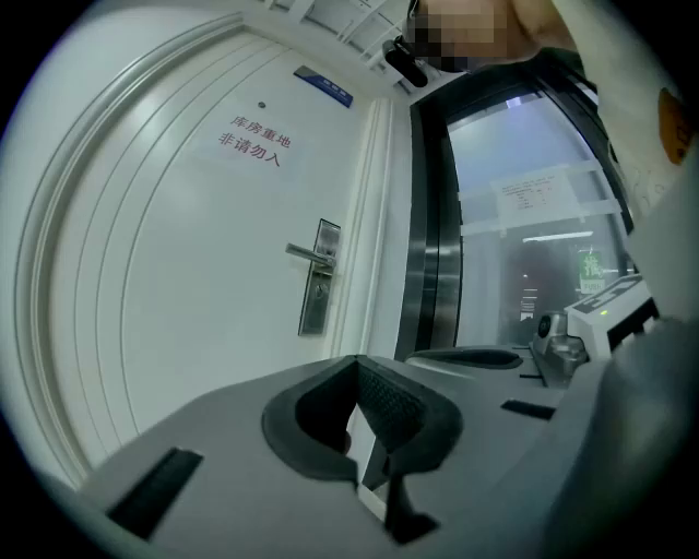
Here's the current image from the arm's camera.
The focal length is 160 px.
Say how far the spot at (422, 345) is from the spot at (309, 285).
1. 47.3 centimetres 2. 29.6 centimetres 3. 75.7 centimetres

1

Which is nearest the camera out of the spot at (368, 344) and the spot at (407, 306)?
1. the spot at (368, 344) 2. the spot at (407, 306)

1

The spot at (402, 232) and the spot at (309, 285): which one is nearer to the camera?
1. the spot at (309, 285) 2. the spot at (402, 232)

1

